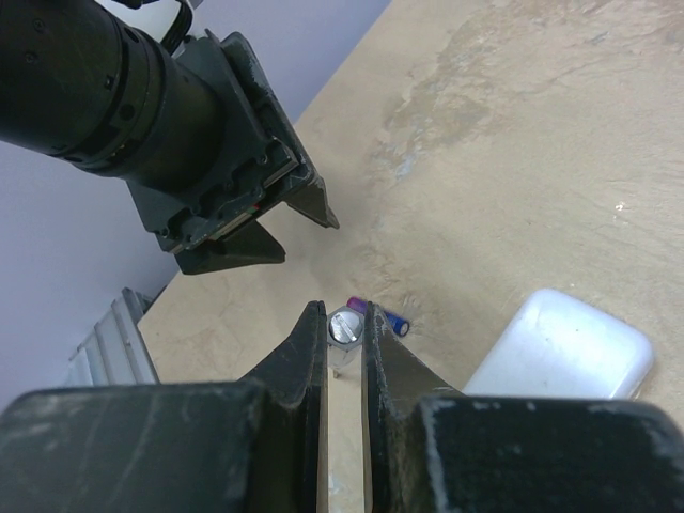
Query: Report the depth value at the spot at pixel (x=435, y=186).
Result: 27.4 cm
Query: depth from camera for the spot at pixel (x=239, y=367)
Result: 30.3 cm
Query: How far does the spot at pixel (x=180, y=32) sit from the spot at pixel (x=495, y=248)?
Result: 19.4 cm
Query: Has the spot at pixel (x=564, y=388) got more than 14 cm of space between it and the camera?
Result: yes
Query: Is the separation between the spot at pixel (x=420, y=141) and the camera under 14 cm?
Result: no
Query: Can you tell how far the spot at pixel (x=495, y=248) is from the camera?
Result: 23.2 cm
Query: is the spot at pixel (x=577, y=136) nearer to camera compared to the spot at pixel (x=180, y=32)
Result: no
